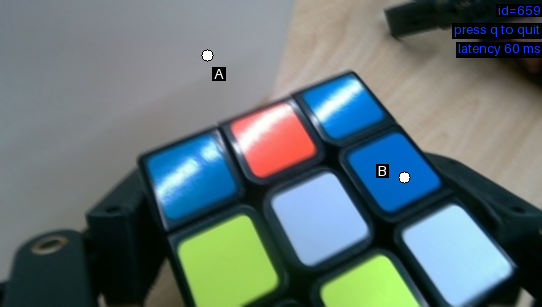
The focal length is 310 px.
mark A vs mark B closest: Mark B.
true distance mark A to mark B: 8.5 cm.
